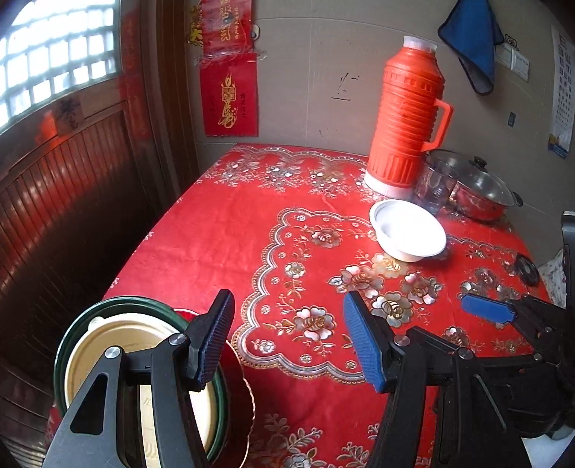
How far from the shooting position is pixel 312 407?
17.7cm

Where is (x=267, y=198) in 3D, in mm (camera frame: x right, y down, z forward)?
(-37, -67, 433)

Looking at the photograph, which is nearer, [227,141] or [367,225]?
[367,225]

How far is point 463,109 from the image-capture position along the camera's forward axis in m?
0.440

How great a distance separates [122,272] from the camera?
28.8cm

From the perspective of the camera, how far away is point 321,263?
316 millimetres

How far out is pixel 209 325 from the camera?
0.086 metres

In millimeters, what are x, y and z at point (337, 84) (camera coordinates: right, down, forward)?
(130, -391, 506)

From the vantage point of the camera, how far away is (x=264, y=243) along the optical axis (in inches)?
13.55

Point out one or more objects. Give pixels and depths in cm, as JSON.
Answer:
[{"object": "red floral tablecloth", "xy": [216, 234], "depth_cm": 35.4}]

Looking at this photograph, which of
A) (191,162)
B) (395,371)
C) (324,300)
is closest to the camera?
(395,371)

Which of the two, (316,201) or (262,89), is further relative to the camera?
(262,89)

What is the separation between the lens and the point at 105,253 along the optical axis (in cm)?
45.1

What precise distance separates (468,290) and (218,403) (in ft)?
1.207

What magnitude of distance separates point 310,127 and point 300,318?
0.528 meters

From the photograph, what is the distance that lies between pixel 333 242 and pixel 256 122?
461 millimetres

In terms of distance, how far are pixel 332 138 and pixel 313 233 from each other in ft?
1.232

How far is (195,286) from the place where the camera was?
0.281 m
